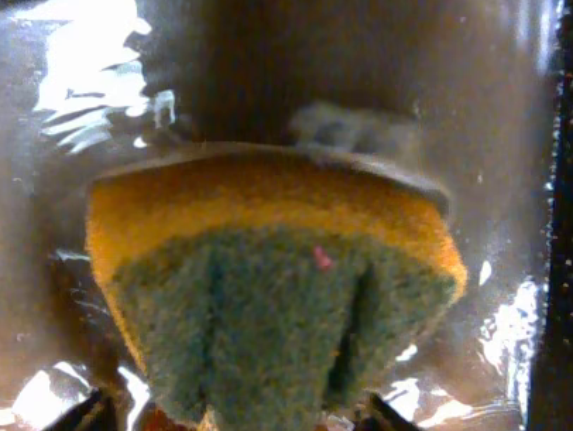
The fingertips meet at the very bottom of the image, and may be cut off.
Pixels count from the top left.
Input: My fingers vs the sponge at (280,267): how far apart, left to right? [centimetres] Tell me briefly.
Output: Approximately 0.6 cm right.
Input: From the end effector's own viewpoint, up or down to point at the sponge at (280,267)? Tell me briefly.
Output: Shift up.
